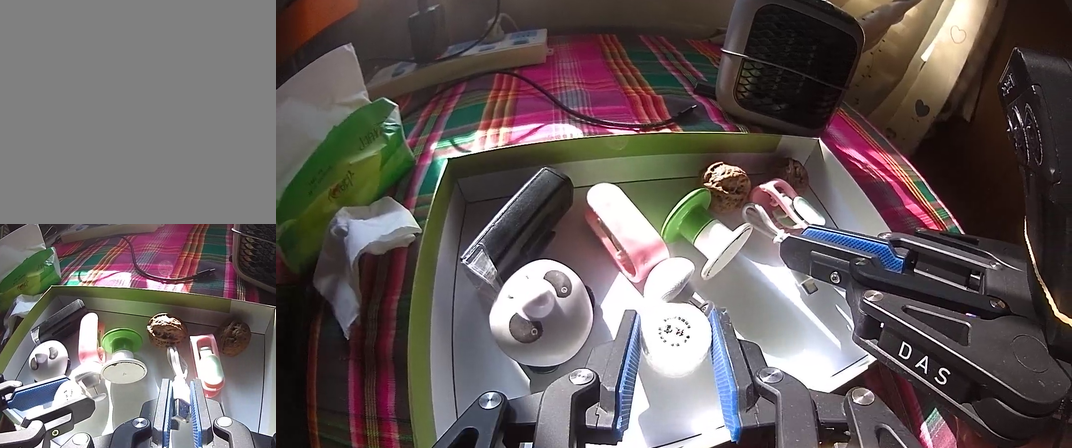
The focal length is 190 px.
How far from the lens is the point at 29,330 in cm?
19.8

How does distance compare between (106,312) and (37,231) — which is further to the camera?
(37,231)

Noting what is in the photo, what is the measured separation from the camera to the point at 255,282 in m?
0.17

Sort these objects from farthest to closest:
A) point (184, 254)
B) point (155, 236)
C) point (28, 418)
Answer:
1. point (155, 236)
2. point (184, 254)
3. point (28, 418)

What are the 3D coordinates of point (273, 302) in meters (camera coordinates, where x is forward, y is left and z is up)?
(0.165, -0.141, 0.036)

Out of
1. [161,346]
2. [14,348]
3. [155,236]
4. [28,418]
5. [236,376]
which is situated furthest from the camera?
[155,236]

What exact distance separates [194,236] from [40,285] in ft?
0.88

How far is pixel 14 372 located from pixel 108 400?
12.3 centimetres

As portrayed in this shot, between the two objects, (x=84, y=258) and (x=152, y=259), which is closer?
(x=152, y=259)

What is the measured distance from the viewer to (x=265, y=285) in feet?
0.53

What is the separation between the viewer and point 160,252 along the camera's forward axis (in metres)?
0.27

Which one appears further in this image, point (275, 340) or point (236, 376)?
point (236, 376)

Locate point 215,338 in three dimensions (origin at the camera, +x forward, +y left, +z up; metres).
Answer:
(0.139, -0.059, -0.002)

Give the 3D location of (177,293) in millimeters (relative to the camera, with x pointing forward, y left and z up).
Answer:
(153, -32, 35)

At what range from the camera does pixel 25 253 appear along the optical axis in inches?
10.61

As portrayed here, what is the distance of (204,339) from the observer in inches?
5.31

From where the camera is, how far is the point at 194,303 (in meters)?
0.15

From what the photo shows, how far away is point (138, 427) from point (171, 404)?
0.03 meters

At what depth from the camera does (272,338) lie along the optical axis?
0.12 m

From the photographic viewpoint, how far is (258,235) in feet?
0.45

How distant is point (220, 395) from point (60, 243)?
1.680 ft

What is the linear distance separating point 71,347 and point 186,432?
0.442 feet

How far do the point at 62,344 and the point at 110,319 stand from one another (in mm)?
57
